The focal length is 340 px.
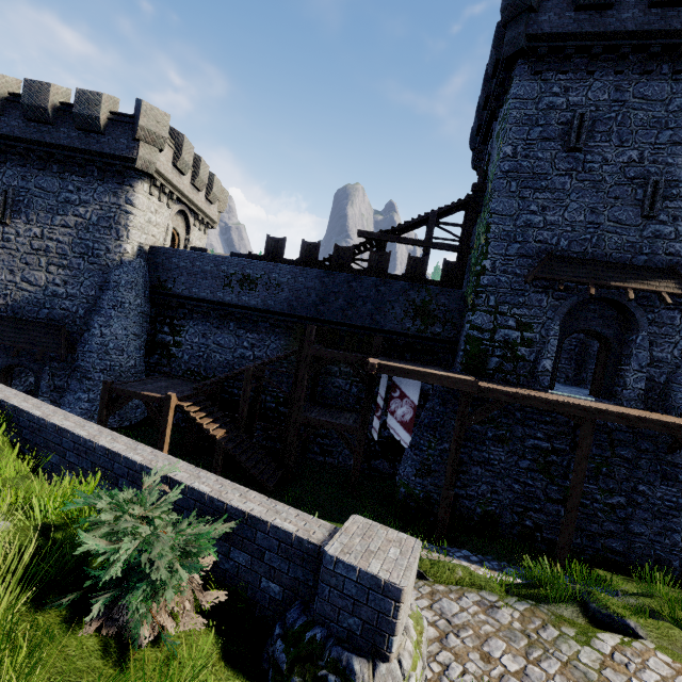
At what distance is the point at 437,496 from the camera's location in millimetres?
13938

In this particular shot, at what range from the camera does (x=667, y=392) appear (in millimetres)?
13312

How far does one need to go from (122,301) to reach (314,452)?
42.7 feet

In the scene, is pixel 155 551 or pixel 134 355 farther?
pixel 134 355

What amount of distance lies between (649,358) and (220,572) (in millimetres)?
16615

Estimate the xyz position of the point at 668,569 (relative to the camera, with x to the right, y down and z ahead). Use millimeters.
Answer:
(11892, 8295, 12375)

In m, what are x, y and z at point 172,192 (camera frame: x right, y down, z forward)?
(-10.13, -8.92, 20.45)

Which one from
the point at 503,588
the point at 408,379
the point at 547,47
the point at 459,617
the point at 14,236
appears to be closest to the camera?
the point at 459,617

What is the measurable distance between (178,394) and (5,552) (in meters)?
12.4

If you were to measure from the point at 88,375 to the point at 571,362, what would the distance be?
2755 centimetres

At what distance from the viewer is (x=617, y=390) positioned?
1426 centimetres

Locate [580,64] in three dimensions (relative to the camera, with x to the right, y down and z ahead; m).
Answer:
(9.89, -11.43, 14.09)

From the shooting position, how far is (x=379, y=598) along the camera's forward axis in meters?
3.72

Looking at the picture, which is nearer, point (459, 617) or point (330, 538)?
point (330, 538)

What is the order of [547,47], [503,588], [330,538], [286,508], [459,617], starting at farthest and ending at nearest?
[547,47]
[503,588]
[459,617]
[286,508]
[330,538]

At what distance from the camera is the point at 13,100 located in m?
17.0

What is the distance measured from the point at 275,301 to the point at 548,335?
13090 millimetres

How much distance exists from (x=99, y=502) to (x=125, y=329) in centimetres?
1735

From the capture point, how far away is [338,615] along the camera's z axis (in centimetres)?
391

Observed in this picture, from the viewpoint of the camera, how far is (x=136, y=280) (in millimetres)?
18312

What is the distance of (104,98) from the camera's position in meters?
16.9

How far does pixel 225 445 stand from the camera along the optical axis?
14.2 meters
